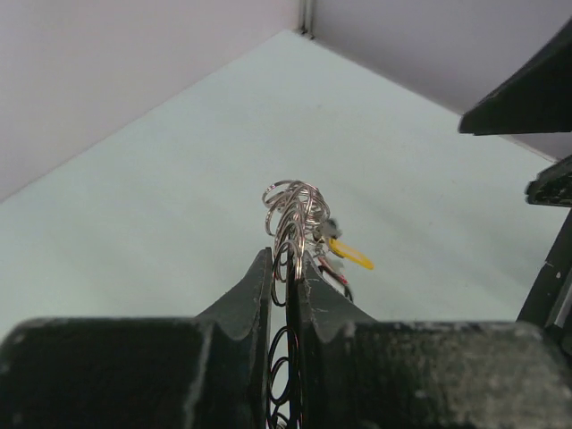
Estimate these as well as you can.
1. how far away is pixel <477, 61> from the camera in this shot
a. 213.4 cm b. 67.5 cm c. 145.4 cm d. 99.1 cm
b
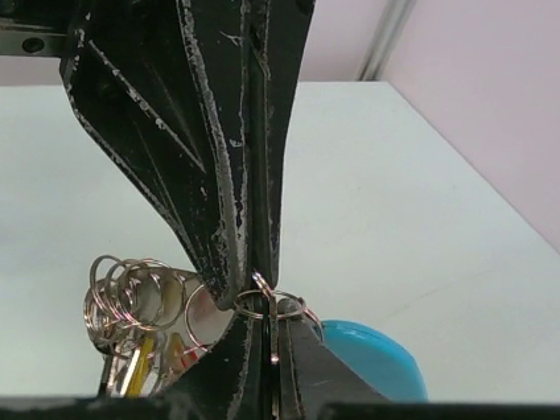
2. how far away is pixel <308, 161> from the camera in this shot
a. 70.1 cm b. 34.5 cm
a
